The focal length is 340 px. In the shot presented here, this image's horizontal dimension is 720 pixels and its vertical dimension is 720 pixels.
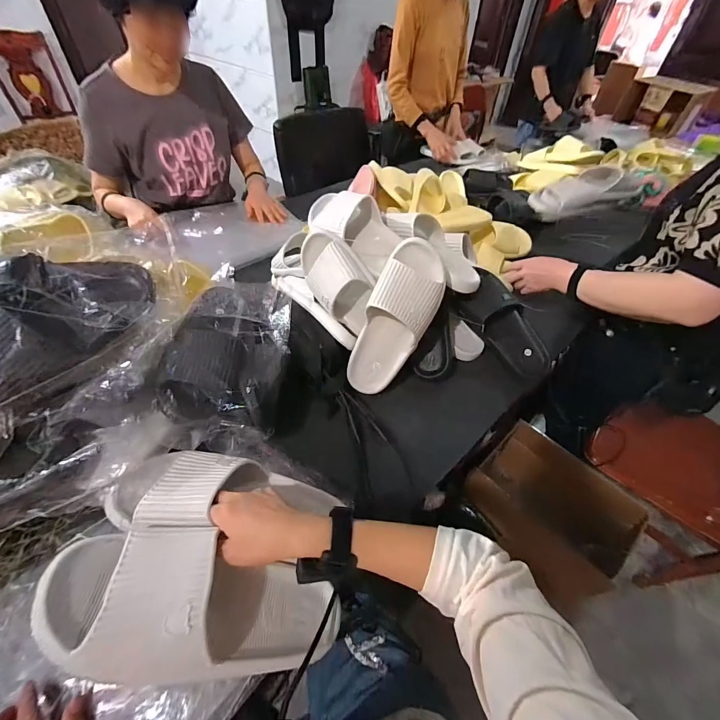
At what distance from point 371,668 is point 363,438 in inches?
13.34

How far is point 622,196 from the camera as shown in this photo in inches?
37.69

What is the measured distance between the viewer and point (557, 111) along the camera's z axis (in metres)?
2.143

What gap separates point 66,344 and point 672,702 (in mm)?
1650

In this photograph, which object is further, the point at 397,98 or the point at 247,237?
the point at 397,98

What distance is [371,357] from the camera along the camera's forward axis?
2.033 feet

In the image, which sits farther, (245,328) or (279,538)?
(245,328)

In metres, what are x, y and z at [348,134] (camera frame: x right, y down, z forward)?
(-0.055, -1.042, 1.582)

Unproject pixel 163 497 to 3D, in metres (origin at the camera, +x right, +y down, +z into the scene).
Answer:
(-0.221, 0.154, 0.385)

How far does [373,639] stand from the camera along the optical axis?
550 mm

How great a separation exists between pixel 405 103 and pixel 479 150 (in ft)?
1.234

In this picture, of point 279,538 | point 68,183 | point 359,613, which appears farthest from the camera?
point 68,183

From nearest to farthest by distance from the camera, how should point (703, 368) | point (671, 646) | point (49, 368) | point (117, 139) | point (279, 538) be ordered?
1. point (279, 538)
2. point (49, 368)
3. point (703, 368)
4. point (117, 139)
5. point (671, 646)

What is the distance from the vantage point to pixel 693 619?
3.704 ft

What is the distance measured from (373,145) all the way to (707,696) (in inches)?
93.81

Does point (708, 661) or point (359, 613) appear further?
point (708, 661)

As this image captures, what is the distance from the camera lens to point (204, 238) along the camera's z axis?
0.926 meters

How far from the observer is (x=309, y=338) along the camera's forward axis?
2.039ft

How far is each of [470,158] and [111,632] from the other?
179.0 centimetres

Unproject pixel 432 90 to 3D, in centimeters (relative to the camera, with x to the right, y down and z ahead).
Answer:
(30.8, -115.1, 146.0)

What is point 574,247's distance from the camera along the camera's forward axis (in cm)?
108.6

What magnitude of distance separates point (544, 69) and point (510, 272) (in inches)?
83.17

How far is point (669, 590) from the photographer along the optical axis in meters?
1.172
